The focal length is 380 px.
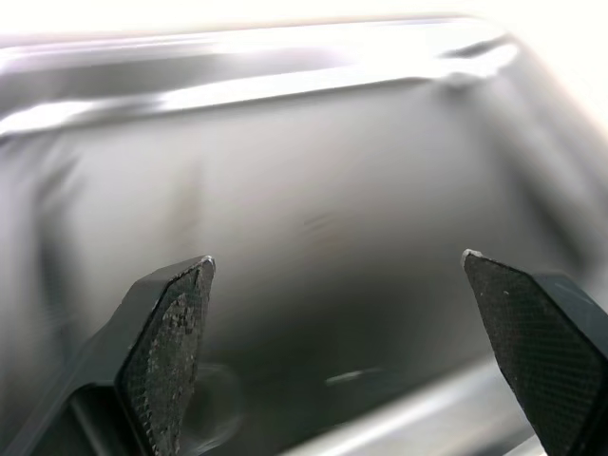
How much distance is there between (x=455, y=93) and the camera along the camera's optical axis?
0.28 metres

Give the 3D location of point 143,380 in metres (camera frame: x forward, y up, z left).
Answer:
(0.062, -0.025, 0.026)

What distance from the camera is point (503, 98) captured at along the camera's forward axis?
0.29 meters

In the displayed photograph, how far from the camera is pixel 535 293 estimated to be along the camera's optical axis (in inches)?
2.86

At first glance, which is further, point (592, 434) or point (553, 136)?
point (553, 136)

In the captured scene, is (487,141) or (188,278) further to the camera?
(487,141)

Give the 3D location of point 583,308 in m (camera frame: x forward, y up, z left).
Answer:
(0.066, -0.014, -0.050)

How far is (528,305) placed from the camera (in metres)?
0.07

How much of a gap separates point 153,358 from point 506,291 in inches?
2.93

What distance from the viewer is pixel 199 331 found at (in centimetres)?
9.2

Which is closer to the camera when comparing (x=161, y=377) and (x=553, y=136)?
(x=161, y=377)

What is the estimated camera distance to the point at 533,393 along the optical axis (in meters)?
0.07

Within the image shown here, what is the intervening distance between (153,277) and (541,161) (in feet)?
0.91

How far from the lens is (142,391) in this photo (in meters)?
0.06

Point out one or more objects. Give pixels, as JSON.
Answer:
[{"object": "tray floor", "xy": [286, 189]}]

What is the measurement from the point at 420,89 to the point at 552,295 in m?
0.24

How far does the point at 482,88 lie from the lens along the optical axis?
0.29m

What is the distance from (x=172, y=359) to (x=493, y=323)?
0.07 metres
